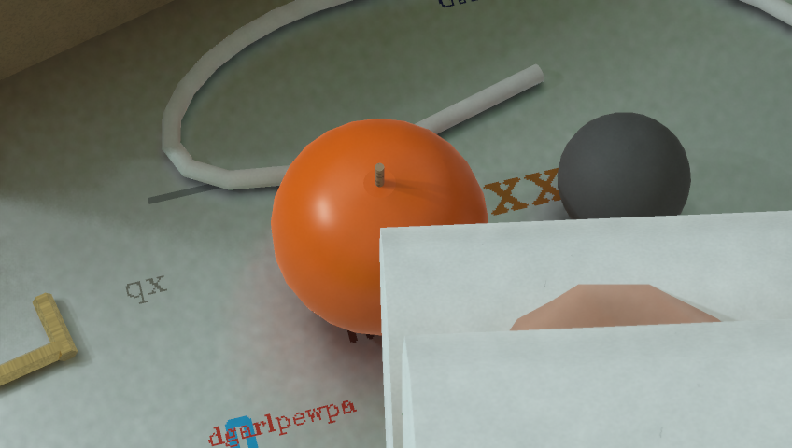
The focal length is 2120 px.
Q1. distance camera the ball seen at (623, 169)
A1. It's about 615 millimetres away.

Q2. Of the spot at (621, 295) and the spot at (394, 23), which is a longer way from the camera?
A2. The spot at (394, 23) is further away.

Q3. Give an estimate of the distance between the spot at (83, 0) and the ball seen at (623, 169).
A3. Just about 176 millimetres.

